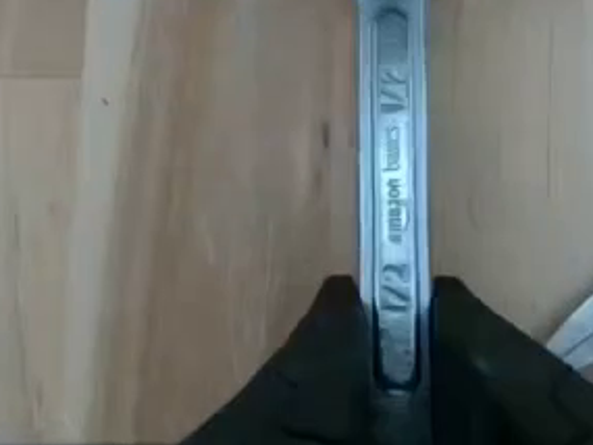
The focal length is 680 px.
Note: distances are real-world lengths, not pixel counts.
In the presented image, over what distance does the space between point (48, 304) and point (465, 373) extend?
57mm

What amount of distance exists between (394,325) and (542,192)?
28mm

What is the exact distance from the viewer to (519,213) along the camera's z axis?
9.1cm

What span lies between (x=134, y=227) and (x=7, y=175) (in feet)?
0.064

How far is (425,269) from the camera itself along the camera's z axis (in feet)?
0.294

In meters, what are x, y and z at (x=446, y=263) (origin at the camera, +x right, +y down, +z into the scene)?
(0.021, 0.006, 0.092)

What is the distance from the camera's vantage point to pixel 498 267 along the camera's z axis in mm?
91

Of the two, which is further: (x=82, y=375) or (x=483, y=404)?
(x=82, y=375)

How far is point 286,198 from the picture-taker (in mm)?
93

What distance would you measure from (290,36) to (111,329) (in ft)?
0.156

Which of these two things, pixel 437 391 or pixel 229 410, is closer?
pixel 229 410

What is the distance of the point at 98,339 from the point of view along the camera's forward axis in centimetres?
9.4

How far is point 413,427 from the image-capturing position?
0.088 metres

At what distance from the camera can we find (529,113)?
0.091 m

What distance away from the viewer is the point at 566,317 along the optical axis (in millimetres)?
91

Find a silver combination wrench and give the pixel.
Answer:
(392, 146)

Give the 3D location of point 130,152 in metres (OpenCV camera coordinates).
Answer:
(-0.023, -0.010, 0.095)
